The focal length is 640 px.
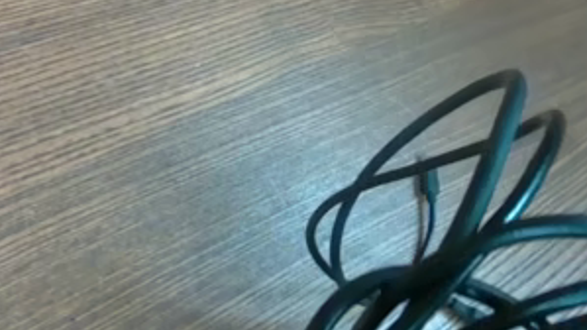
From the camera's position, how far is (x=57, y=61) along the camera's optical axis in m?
0.268

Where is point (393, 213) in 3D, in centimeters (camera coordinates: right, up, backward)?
(5.3, -2.6, -33.5)

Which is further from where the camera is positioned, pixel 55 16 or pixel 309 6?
pixel 309 6

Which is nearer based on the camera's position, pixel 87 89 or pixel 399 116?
pixel 87 89

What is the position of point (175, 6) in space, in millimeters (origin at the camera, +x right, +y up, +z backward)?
(-54, 72, -303)

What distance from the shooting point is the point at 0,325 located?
229 millimetres

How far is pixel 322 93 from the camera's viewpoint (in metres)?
0.333

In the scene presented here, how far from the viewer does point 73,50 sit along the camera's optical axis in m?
0.273

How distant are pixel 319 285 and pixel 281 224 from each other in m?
0.034

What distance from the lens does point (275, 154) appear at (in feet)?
1.012

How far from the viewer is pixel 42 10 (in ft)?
0.889

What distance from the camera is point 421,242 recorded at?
0.338 metres

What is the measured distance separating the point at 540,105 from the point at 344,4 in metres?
0.157

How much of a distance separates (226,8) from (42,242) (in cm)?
14.3

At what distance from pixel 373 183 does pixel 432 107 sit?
67mm

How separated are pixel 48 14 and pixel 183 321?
13.9 centimetres

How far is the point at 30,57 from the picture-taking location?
263 millimetres

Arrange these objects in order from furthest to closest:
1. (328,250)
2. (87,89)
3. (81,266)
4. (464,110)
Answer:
(464,110)
(328,250)
(87,89)
(81,266)

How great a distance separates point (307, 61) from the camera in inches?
13.12

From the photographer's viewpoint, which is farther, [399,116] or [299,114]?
[399,116]

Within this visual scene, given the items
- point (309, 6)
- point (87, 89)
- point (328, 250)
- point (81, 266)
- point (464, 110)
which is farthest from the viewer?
point (464, 110)

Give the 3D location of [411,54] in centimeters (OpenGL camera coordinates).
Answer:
(6.8, 6.3, -37.3)

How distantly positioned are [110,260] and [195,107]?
0.080m
